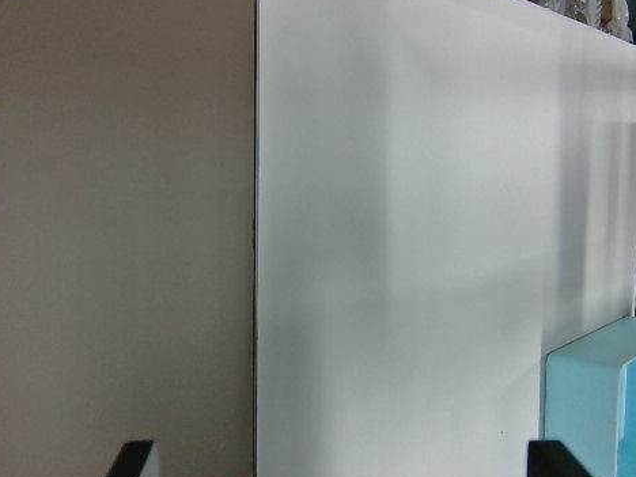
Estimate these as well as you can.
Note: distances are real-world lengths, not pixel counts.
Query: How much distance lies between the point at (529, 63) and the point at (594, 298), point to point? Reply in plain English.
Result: About 37.8 centimetres.
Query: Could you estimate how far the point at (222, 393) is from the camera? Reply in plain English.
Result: Close to 50.0 centimetres.
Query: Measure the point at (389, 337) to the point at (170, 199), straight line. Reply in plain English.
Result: Just about 28.7 centimetres.
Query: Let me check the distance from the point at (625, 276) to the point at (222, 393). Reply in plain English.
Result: Close to 79.9 centimetres.
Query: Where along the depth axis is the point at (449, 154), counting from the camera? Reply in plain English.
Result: Looks like 70.3 centimetres.
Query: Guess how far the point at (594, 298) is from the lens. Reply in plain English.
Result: It's about 96.8 centimetres away.
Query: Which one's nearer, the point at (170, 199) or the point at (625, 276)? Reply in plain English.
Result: Closer: the point at (170, 199)
